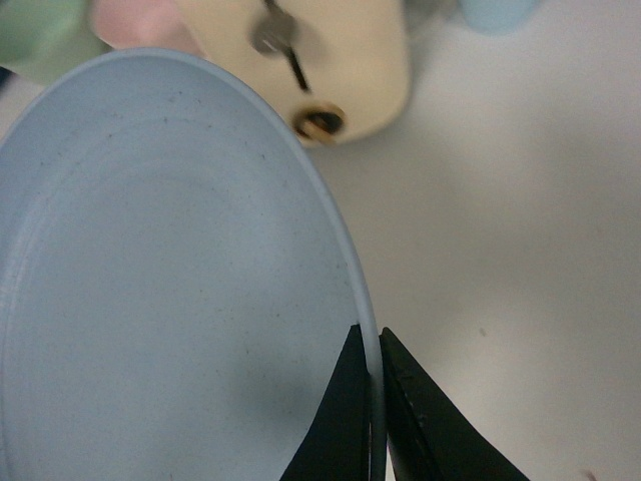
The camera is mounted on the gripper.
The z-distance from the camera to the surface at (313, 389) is 11 centimetres.
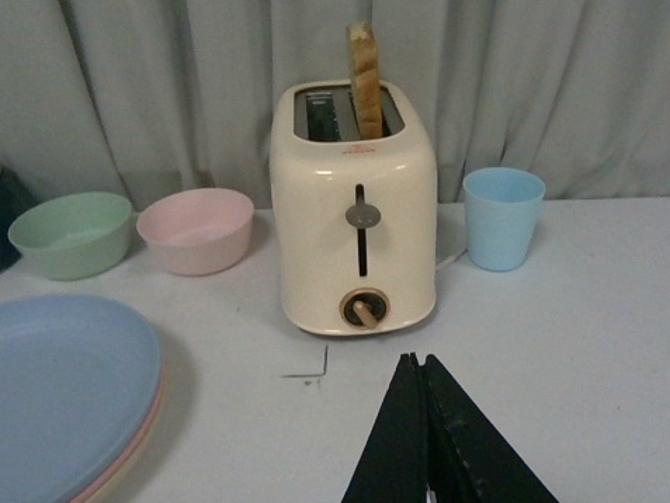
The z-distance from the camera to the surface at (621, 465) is 36 centimetres.
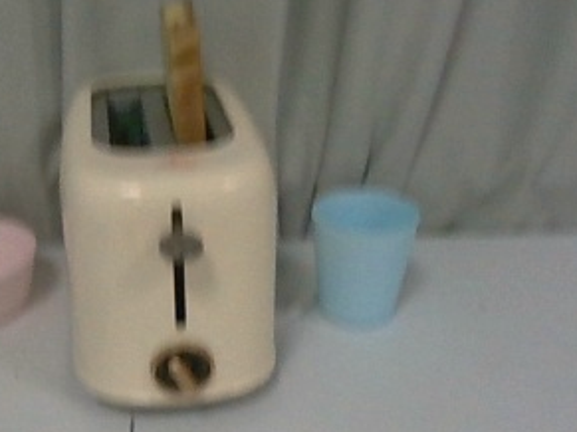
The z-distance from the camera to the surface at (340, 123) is 66 centimetres.
